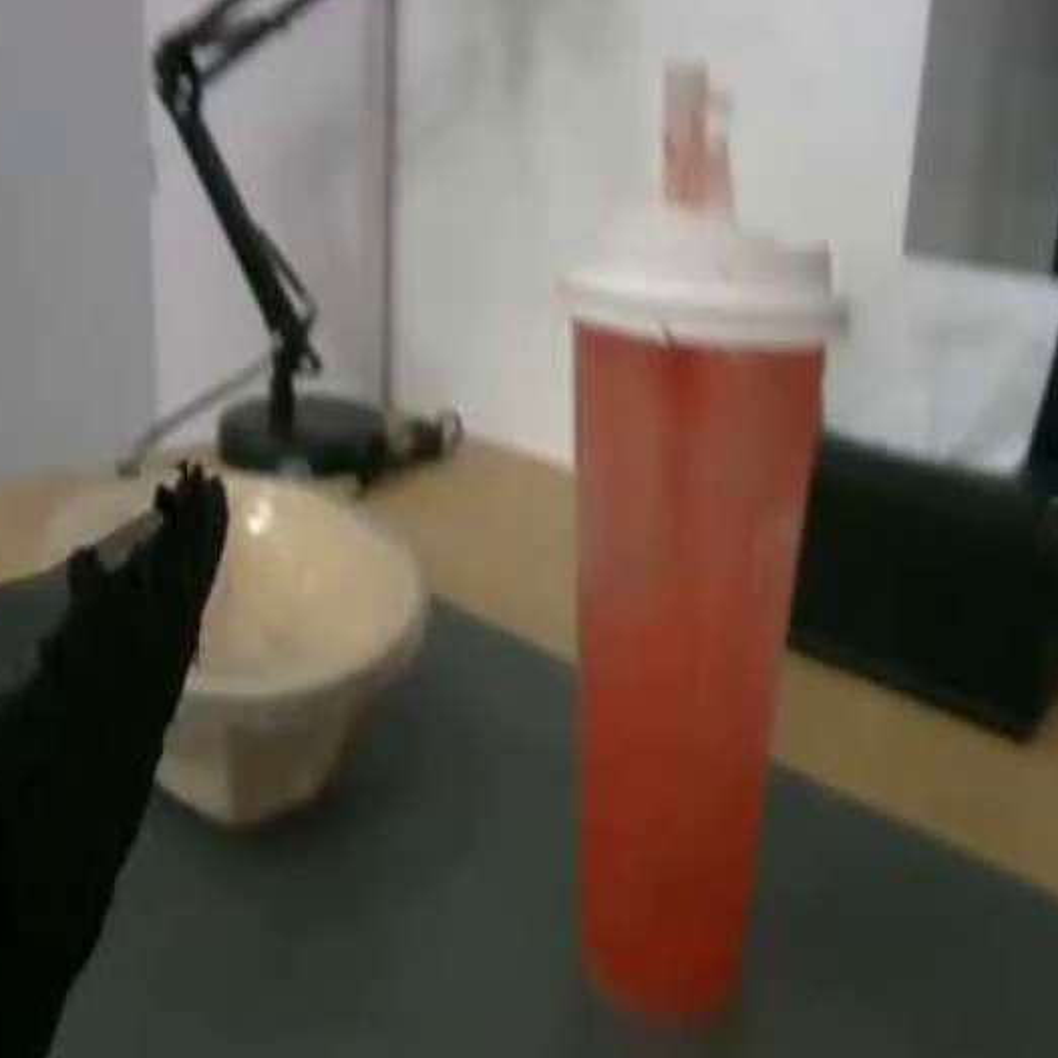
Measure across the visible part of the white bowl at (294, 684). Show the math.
True span ≈ 14.5 cm
Edges: (264, 820), (335, 502)
Span in the image = √((335 − 264)² + (820 − 502)²) = 326 px
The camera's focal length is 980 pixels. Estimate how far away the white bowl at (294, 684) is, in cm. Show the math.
Distance from the camera = focal length × true span / span in the image = 980 × 14.5 / 326 = 43.6 cm
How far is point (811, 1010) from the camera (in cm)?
34.0
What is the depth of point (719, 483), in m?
0.270
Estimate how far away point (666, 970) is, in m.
0.317
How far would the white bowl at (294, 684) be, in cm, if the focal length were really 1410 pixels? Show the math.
Distance from the camera = focal length × true span / span in the image = 1410 × 14.5 / 326 = 62.7 cm
